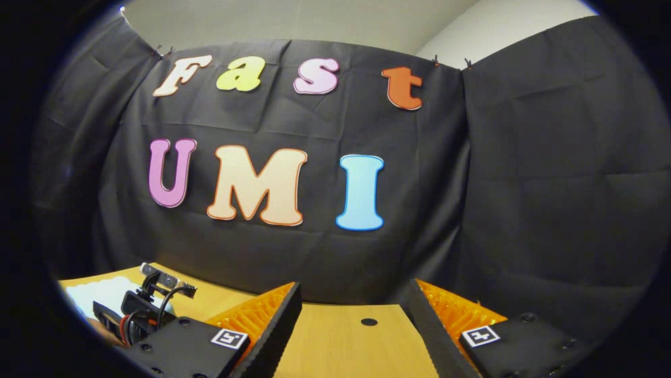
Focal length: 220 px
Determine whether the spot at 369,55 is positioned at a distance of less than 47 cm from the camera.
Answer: no
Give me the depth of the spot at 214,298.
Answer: approximately 61.5 cm
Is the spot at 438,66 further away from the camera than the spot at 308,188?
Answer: yes
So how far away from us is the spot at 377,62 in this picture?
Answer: approximately 88.8 cm
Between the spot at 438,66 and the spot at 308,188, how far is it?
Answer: approximately 102.9 cm
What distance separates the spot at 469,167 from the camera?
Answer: approximately 85.0 cm
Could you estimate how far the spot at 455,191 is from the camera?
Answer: approximately 83.3 cm
